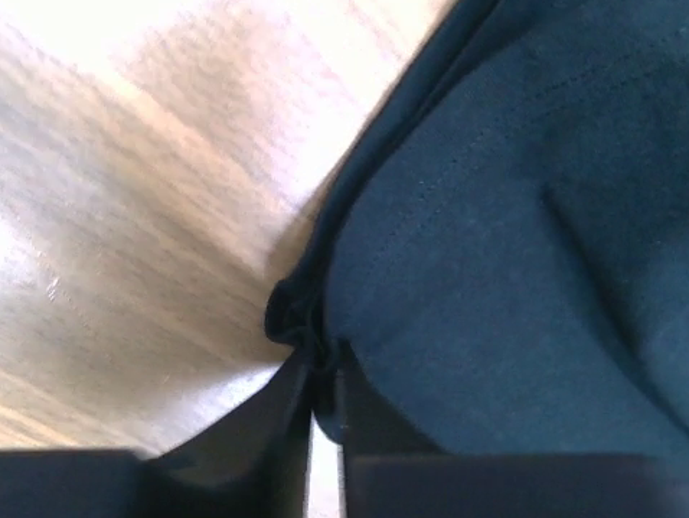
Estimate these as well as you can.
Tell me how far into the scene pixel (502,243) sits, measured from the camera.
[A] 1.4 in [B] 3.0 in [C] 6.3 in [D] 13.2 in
[C] 6.3 in
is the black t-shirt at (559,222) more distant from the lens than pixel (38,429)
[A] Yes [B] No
[A] Yes
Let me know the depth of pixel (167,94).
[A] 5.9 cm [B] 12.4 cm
[B] 12.4 cm
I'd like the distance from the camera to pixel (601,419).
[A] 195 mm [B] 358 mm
[A] 195 mm
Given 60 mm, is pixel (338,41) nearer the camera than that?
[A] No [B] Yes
[A] No
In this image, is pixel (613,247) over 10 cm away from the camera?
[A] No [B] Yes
[B] Yes
